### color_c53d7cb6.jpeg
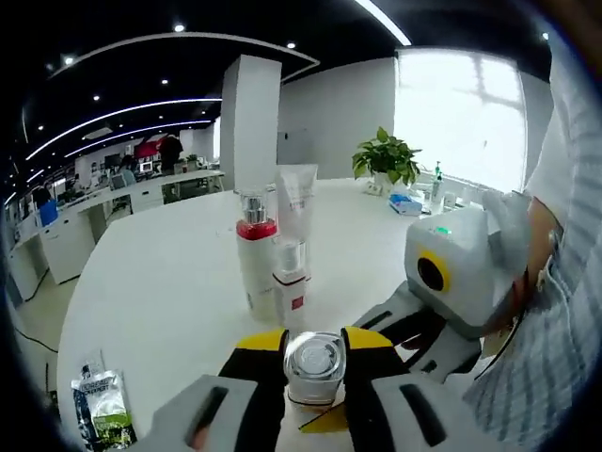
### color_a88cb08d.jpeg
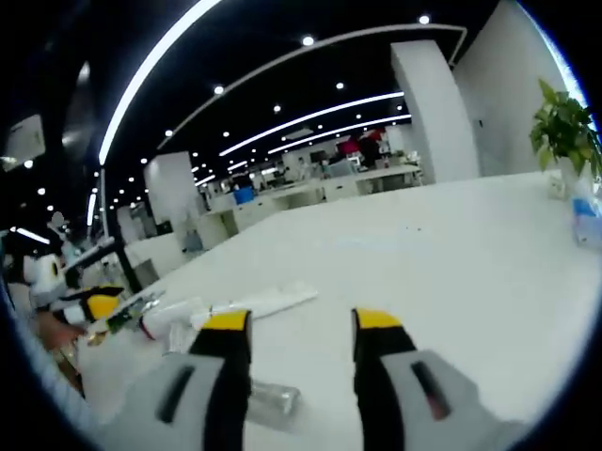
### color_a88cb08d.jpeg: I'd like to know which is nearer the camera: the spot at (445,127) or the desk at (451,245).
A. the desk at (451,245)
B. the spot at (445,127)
A

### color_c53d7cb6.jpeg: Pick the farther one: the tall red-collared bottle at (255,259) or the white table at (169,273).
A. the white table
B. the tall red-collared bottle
A

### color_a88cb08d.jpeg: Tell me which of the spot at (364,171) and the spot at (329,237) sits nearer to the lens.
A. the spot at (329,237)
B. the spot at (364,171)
A

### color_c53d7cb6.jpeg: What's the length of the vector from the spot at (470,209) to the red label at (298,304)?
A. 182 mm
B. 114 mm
A

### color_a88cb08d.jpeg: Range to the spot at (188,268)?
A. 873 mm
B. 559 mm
B

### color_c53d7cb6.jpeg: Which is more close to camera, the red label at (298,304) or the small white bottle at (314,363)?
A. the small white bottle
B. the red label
A

